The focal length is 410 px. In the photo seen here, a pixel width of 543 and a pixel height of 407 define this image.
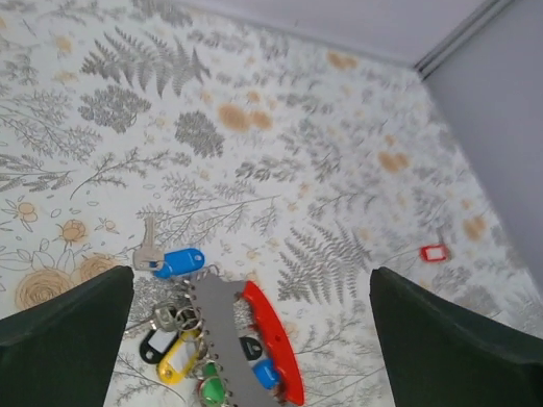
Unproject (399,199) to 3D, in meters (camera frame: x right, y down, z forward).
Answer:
(0.183, -0.005, 0.588)

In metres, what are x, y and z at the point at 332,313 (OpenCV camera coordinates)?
(0.063, 0.115, 0.417)

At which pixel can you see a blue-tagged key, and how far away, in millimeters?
(174, 261), 341 millimeters

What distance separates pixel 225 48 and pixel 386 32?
14.41 inches

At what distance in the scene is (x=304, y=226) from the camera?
45.8cm

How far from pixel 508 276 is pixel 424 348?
0.644m

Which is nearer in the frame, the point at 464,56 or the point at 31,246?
the point at 31,246

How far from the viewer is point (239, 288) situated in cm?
36.3

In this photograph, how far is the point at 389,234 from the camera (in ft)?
1.750

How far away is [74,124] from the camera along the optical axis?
1.199 feet

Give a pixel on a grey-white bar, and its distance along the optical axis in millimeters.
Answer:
(236, 369), 313 millimeters

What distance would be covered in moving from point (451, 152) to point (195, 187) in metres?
0.542

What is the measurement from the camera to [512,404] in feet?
0.222

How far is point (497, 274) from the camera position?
24.88 inches

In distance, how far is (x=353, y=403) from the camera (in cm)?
37.6

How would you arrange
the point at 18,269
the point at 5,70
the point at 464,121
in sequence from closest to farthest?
1. the point at 18,269
2. the point at 5,70
3. the point at 464,121

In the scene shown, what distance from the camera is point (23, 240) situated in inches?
11.53

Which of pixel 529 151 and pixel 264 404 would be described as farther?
pixel 529 151

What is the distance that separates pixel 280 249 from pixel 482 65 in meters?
0.638
